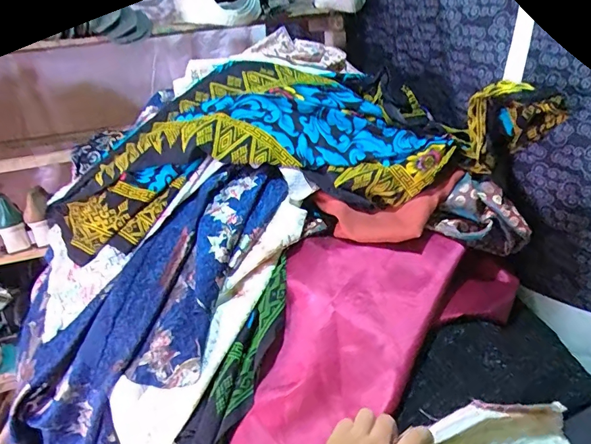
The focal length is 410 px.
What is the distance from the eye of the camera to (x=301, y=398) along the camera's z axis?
479mm

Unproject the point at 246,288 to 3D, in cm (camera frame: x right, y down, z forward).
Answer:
(-6.8, 9.2, 57.3)

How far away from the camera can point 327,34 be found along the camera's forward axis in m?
1.181

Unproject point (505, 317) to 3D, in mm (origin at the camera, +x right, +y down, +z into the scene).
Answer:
(322, 146, 635)

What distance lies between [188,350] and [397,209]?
367mm

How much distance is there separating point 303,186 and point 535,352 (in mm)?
407

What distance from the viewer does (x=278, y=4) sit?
965 millimetres

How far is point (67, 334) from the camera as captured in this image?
61.4 cm

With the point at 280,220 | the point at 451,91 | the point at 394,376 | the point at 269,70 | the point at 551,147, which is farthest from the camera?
the point at 451,91

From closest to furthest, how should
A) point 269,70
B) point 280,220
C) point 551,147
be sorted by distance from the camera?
point 280,220
point 551,147
point 269,70

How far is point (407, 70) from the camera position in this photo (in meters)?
0.948

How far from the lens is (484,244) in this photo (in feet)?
2.261

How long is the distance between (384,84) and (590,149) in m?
0.350

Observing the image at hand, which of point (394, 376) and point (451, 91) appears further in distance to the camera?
point (451, 91)

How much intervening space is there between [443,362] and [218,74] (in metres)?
0.639

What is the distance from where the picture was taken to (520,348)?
1.893 ft

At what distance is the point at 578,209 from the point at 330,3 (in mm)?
726

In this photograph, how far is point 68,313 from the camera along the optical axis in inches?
24.76

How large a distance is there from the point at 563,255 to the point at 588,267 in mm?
38

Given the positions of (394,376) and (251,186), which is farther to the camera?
(251,186)

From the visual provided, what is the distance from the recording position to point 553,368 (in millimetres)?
554

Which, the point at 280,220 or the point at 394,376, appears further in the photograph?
the point at 280,220

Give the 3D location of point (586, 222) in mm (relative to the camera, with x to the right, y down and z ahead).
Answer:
(458, 1, 652)
